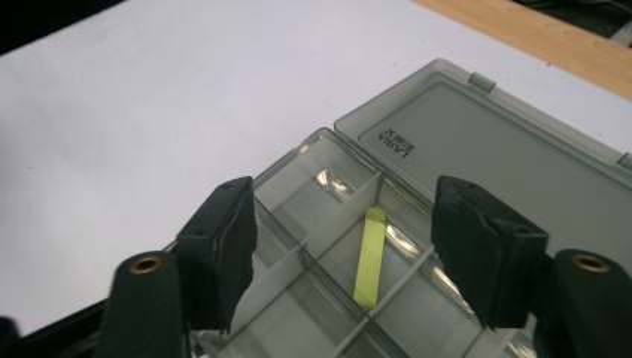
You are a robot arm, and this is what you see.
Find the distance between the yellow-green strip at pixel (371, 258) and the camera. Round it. 20 centimeters
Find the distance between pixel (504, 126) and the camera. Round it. 24 centimeters
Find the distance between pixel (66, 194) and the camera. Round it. 25 centimeters
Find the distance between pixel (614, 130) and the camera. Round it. 24 centimeters
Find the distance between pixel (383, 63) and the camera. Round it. 30 centimeters
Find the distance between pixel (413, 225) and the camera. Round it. 21 centimeters
